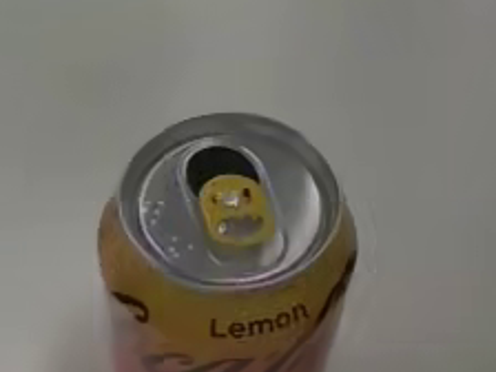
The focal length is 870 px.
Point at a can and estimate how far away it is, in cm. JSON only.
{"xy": [226, 277], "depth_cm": 20.2}
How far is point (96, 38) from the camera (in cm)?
42.5
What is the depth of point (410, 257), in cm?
35.9
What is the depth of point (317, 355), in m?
0.23
